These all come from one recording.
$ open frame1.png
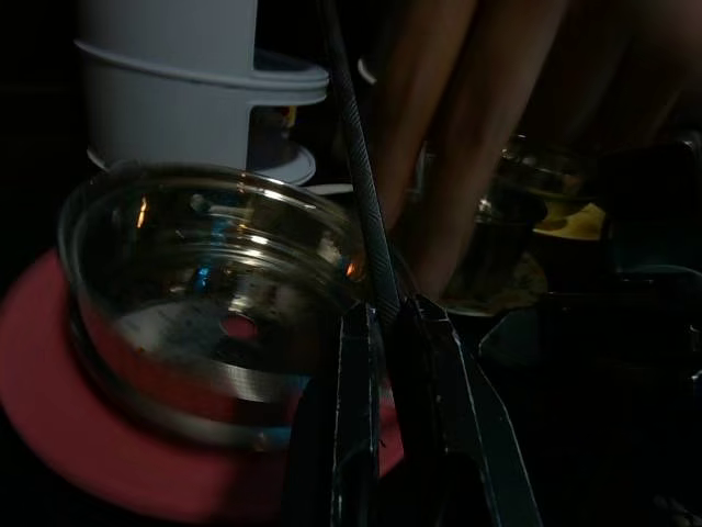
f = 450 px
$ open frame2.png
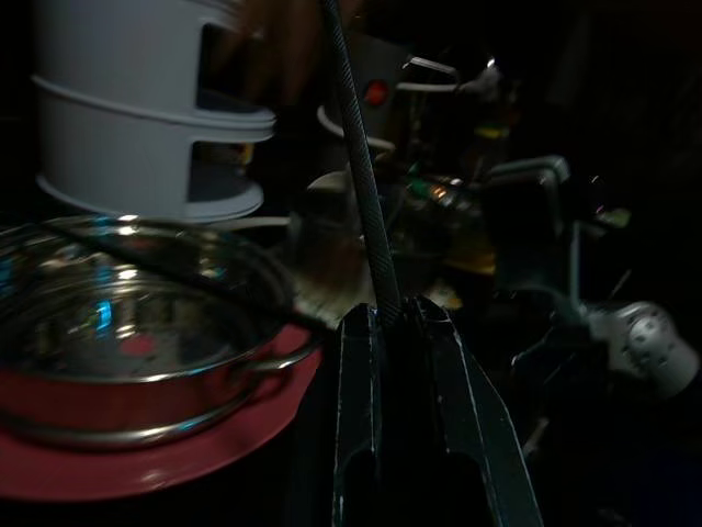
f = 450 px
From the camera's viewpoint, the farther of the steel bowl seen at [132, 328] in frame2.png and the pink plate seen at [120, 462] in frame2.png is the steel bowl.
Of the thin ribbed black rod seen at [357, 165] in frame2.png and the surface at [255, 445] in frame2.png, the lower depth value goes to the thin ribbed black rod seen at [357, 165] in frame2.png.
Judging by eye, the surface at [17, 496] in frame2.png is 16.4 centimetres from the camera.
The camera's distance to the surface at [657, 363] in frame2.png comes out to 29.9 centimetres.
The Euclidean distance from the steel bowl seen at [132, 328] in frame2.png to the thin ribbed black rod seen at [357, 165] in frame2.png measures 21.9 centimetres.
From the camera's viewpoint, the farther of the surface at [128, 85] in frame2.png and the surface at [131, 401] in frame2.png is the surface at [128, 85] in frame2.png.
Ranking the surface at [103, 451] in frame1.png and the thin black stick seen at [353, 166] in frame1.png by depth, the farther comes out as the surface at [103, 451] in frame1.png.
